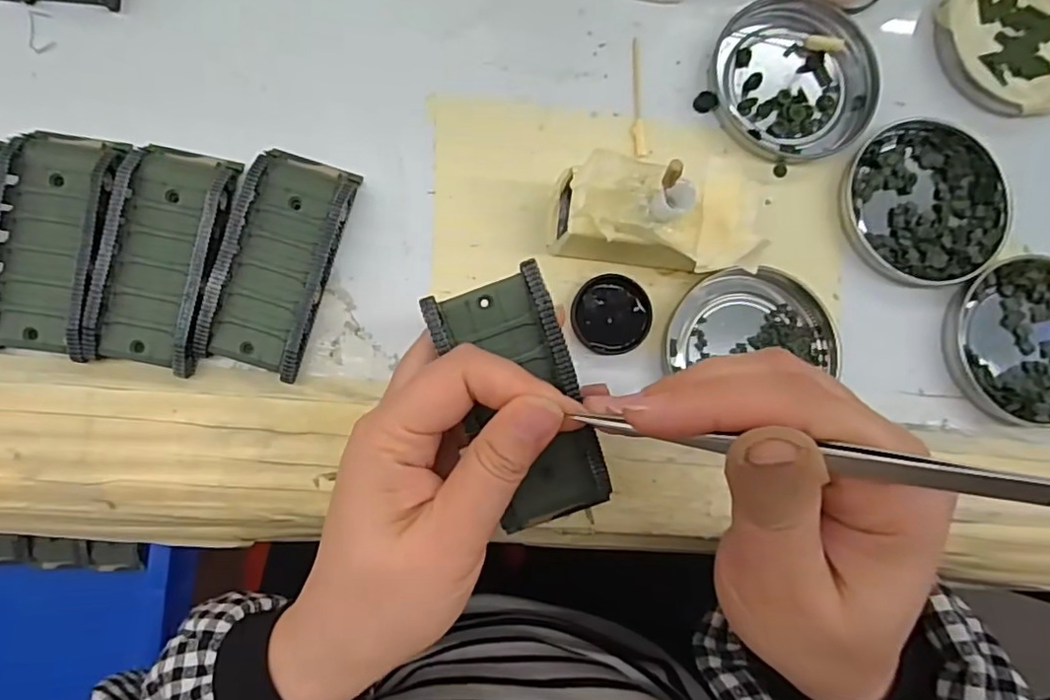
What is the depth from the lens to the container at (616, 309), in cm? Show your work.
Edges: (569, 314), (652, 314)
Real span across the view ~ 3.8 cm
Span in the image = 652 - 569 = 83 px
Focal length ~ 600 px
Distance from the camera = focal length * real span / span in the image = 600 * 3.8 / 83 = 27.5 cm
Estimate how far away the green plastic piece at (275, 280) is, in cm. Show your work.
Edges: (306, 159), (239, 362)
Real span across the view ~ 9.3 cm
Span in the image = sqrt((306 - 239)**2 + (362 - 159)**2) = 214 px
Distance from the camera = focal length * real span / span in the image = 600 * 9.3 / 214 = 26.1 cm
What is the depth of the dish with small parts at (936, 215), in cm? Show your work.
Edges: (841, 204), (1009, 204)
Real span across the view ~ 8.0 cm
Span in the image = 1009 - 841 = 168 px
Distance from the camera = focal length * real span / span in the image = 600 * 8.0 / 168 = 28.6 cm
